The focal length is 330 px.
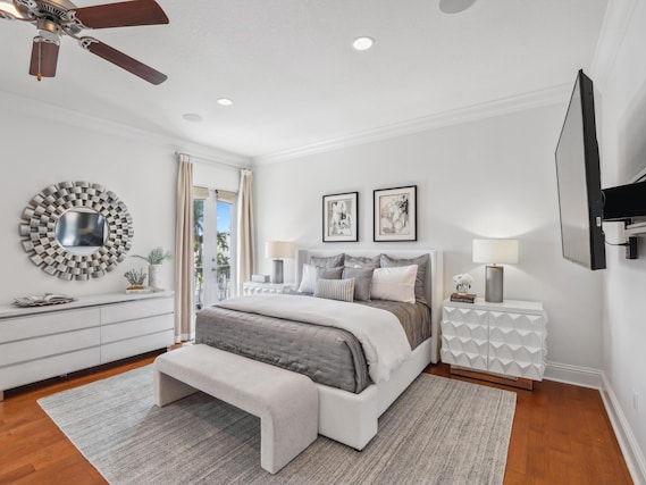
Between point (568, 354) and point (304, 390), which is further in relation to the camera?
point (568, 354)

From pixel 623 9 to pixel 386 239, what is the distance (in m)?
2.79

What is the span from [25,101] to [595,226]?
4633mm

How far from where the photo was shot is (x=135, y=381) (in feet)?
10.4

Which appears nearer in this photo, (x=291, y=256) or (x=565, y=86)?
(x=565, y=86)

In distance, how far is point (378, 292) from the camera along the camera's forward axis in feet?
12.1

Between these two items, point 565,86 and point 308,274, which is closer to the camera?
point 565,86

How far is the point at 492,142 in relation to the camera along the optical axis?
3628 millimetres

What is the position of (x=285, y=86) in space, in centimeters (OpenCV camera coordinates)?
(-35, -144, 309)

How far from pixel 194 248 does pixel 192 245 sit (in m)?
0.24

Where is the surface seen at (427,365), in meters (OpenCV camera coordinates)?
(1.11, 1.32, 3.64)

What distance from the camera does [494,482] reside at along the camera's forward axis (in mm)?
1911

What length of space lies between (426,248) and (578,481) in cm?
246

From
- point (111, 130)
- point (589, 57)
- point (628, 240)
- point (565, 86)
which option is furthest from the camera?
point (111, 130)

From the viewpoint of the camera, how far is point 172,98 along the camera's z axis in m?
3.25

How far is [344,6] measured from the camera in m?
2.04

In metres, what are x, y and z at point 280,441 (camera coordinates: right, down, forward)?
(-0.25, 1.16, 1.94)

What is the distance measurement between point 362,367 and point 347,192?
2841 millimetres

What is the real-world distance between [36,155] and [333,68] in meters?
3.09

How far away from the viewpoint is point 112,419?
2460mm

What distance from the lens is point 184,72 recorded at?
276 centimetres

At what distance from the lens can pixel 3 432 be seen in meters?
2.27

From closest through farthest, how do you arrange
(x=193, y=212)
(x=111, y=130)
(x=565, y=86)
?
(x=565, y=86) → (x=111, y=130) → (x=193, y=212)
